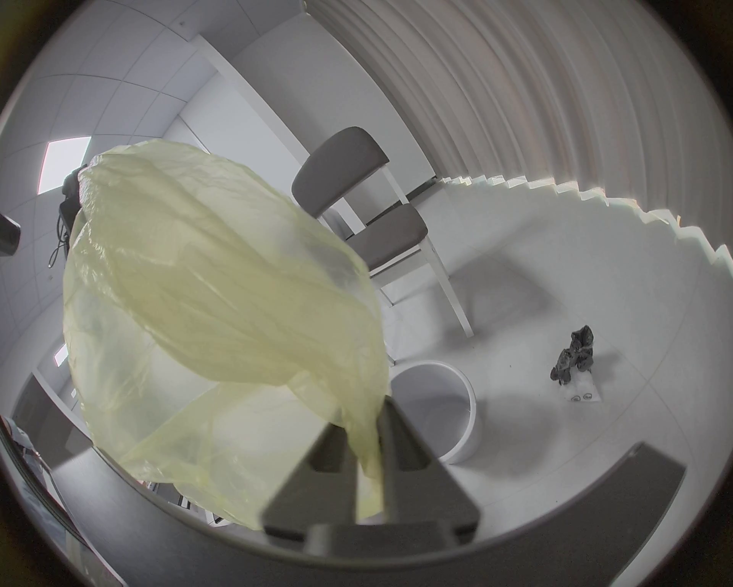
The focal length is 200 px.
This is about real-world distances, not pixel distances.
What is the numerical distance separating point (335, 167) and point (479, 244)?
813 mm

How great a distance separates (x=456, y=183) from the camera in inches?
73.43

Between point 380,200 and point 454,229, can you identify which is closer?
point 454,229

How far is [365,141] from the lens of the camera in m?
0.60

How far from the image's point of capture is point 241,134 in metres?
1.66

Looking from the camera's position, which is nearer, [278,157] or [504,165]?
[504,165]

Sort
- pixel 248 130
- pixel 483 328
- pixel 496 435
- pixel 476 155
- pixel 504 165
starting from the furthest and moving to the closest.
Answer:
1. pixel 248 130
2. pixel 476 155
3. pixel 504 165
4. pixel 483 328
5. pixel 496 435

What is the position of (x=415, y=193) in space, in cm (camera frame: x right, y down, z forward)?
(62.9, -127.0, 231.2)

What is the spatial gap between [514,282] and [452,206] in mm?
1099

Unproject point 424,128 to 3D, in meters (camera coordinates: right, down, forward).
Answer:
(0.604, -1.702, 1.621)

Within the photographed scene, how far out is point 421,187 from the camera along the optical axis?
2280 mm

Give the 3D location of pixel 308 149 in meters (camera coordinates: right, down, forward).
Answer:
(-0.654, -1.637, 1.894)

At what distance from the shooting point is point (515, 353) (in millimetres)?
502

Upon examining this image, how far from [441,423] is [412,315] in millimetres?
510

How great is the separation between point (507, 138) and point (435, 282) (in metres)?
1.12

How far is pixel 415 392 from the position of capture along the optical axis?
1.574 feet

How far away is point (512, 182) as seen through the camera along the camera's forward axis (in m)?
1.18

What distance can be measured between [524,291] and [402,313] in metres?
0.55

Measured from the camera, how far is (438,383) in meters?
0.45

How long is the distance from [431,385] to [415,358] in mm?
279

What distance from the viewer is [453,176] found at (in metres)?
1.86

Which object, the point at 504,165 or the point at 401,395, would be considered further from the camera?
the point at 504,165

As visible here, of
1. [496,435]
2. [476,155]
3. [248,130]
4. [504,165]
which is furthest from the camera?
[248,130]
